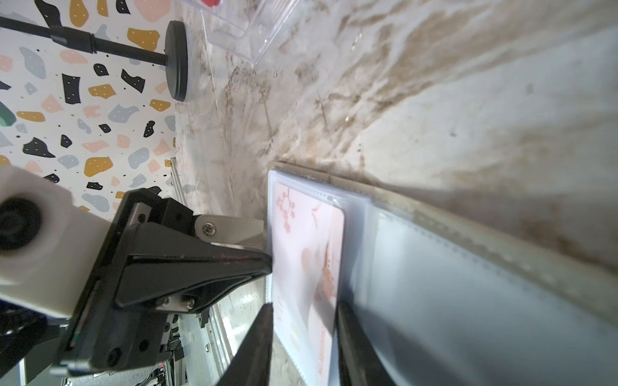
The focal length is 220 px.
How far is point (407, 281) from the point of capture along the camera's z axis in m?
0.075

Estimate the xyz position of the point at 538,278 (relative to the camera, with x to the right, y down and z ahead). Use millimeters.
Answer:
(54, 19, 50)

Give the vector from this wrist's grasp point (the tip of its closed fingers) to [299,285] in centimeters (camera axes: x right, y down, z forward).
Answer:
(-0.3, -0.5, 1.9)

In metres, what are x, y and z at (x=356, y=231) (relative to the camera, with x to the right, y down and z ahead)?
(0.021, 0.015, 0.089)

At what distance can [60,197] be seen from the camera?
98mm

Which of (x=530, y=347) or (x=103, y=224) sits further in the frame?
(x=103, y=224)

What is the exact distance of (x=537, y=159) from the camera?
4.9 centimetres

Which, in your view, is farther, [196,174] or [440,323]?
[196,174]

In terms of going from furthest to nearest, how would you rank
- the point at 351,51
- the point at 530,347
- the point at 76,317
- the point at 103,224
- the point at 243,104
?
the point at 243,104
the point at 103,224
the point at 76,317
the point at 351,51
the point at 530,347

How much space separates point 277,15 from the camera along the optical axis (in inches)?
4.97

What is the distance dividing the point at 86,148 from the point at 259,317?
62.9 cm

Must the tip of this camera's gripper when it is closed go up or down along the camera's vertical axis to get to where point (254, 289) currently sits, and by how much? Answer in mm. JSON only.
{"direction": "down", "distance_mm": 28}

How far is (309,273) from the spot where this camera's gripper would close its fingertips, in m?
0.018

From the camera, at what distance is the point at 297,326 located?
120mm

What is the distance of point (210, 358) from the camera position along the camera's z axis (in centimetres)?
33.7

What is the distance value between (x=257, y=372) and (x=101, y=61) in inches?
23.60

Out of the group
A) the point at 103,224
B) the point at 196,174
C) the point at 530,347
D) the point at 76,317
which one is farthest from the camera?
the point at 196,174

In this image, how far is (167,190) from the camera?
0.623 metres

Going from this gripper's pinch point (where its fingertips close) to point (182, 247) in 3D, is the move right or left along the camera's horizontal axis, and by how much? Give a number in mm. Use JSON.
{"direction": "left", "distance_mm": 73}

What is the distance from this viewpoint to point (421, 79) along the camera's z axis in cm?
6.7

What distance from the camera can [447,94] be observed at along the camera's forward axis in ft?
0.203

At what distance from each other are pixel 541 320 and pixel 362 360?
4.4cm

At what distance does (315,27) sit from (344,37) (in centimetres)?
2.1

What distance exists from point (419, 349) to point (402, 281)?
21 millimetres

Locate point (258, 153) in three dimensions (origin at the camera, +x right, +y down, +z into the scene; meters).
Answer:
(-0.034, -0.026, 0.160)

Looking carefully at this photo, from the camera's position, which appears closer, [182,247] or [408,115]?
[408,115]

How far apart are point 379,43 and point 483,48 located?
0.033 meters
